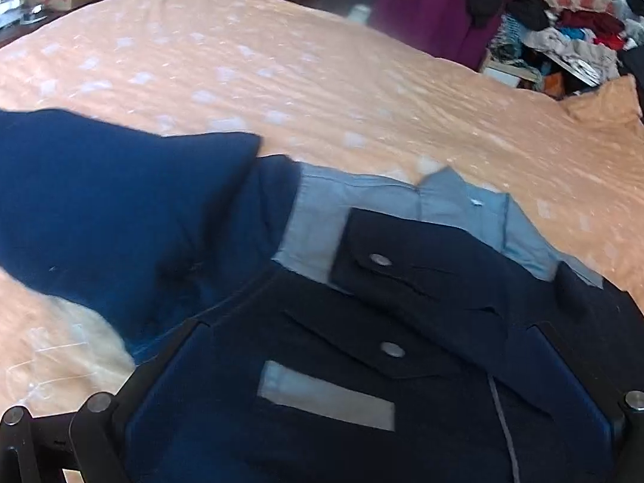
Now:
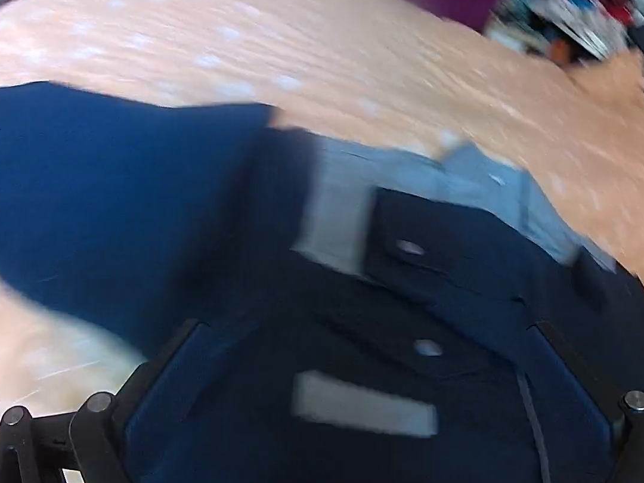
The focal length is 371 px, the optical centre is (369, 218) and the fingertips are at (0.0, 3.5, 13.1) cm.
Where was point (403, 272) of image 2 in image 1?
[374, 282]
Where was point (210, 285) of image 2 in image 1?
[193, 285]
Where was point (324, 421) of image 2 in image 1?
[288, 410]
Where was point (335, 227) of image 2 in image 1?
[312, 242]
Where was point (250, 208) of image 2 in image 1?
[233, 222]
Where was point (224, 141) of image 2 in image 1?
[212, 164]
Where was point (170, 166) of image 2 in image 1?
[163, 184]
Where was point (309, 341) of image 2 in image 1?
[279, 340]
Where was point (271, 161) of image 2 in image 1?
[255, 184]
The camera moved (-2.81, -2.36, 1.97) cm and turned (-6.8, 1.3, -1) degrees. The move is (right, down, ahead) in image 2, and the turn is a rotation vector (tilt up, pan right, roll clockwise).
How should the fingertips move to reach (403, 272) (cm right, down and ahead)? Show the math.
Same point in image 1: (374, 282)
Lens distortion: small
Corrected for the turn = (374, 282) rotated by (6.8, -1.3, 1) degrees = (365, 237)
Parallax in x = 365 - 403 = -38 px
Pixels from centre = 365 - 369 = -4 px
Depth = (focal length × move right - pixels from centre × move ahead) / parallax = (371 × (-2.81) - (-4) × 1.97) / (-38) = (-1042.51 - (-7.88)) / (-38) = -1034.63 / (-38) = 27.2 cm
Right of the camera = (x - centre x) × depth / focal length = (403 - 369) × 27.2 / 371 = 2.5 cm
Down from the camera = (y - centre y) × depth / focal length = (272 - 218) × 27.2 / 371 = 4.0 cm
Offset = (right, down, depth) - fingertips = (2.5, 4.0, 27.2) - (0.0, 3.5, 13.1) = (2.5, 0.5, 14.1) cm
Would closing now pinch that exact spot? no
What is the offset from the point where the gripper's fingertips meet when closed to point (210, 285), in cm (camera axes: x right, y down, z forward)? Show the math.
Same point in image 1: (193, 285)
Lens distortion: significant, but it mostly cancels in the depth
Corrected for the turn = (193, 285) rotated by (6.8, -1.3, 1) degrees = (184, 238)
Parallax in y = 238 - 285 = -47 px
Pixels from centre = 238 - 218 = 20 px
Depth = (focal length × move down - pixels from centre × move ahead) / parallax = (371 × (-2.36) - 20 × 1.97) / (-47) = (-875.56 - 39.4) / (-47) = -914.96 / (-47) = 19.5 cm
Right of the camera ≈ -9.1 cm
Down from the camera ≈ 3.8 cm
Offset = (right, down, depth) - fingertips = (-9.1, 3.8, 19.5) - (0.0, 3.5, 13.1) = (-9.1, 0.3, 6.4) cm
Would closing now pinch that exact spot? no
